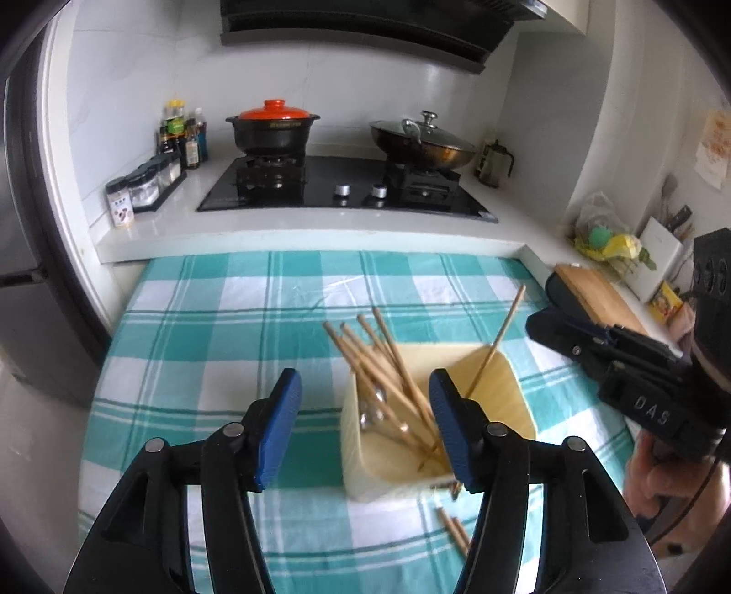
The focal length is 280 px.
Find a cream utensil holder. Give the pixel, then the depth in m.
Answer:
[497, 388], 0.254 m

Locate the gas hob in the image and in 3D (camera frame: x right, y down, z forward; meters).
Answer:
(347, 187), at (-0.035, -0.264, 0.608)

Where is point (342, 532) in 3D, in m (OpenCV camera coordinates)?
(-0.021, 0.237, 0.219)

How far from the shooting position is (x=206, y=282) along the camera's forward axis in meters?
0.45

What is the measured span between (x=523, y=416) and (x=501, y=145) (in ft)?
3.41

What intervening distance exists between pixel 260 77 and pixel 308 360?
3.041 ft

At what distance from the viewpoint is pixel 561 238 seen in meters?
0.72

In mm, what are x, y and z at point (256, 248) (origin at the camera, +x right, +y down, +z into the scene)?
(-203, -104, 508)

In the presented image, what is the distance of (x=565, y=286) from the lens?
504 mm

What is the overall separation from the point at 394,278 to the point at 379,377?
0.31 meters

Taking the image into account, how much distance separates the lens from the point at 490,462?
0.226 ft

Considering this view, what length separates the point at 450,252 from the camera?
60.6 cm

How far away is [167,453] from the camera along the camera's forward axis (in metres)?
0.06

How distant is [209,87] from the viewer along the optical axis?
0.64 m

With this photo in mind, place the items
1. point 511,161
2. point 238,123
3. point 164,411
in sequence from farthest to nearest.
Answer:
1. point 511,161
2. point 238,123
3. point 164,411

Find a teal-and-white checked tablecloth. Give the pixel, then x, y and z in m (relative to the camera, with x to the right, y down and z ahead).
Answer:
(219, 329), at (-0.216, 0.040, 0.384)

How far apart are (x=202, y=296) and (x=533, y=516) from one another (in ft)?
1.96

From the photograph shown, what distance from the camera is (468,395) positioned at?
0.891 feet

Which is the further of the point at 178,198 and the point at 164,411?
the point at 178,198

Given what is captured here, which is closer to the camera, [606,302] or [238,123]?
[606,302]
